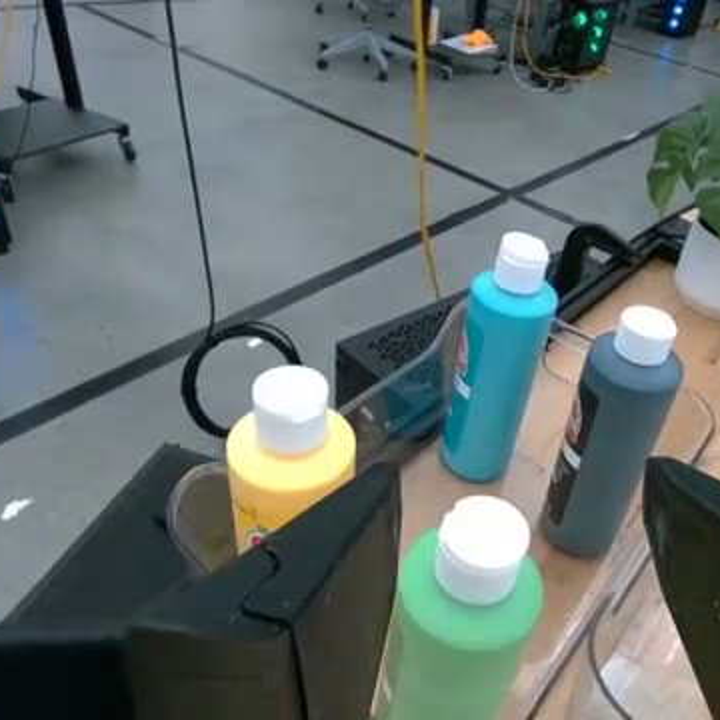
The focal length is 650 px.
Prompt: Could you estimate how far the green bottle at <475, 591> is from the fingertips of the gripper?
A) 70 mm
B) 50 mm
C) 142 mm
D) 100 mm
Response: D) 100 mm

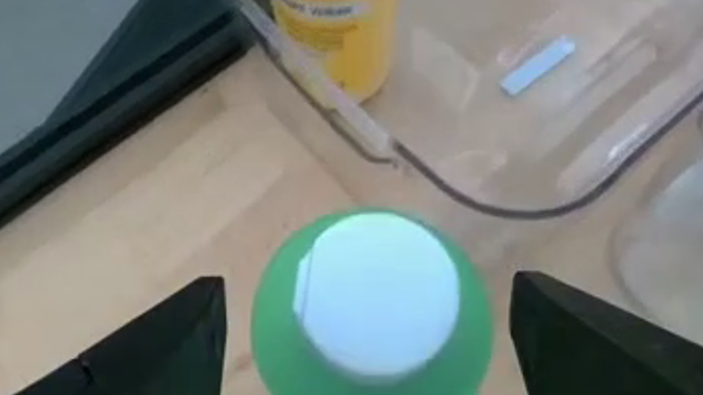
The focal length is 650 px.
Prompt: Could you estimate how far the green paint bottle at <369, 339> is from the fingertips of the gripper in mm?
Response: 10 mm

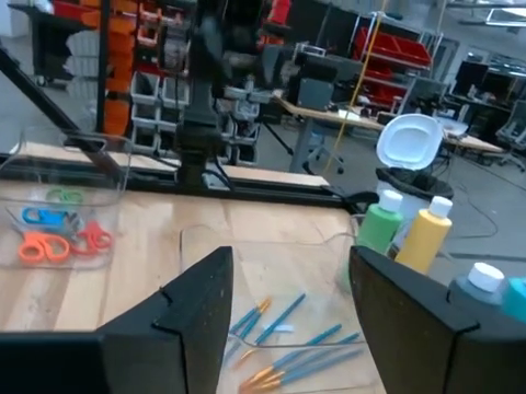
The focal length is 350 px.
Prompt: Could you estimate how far the brushes at <279, 321> is from the fingertips of the gripper?
A) 186 mm
B) 379 mm
C) 773 mm
D) 1577 mm
Response: B) 379 mm

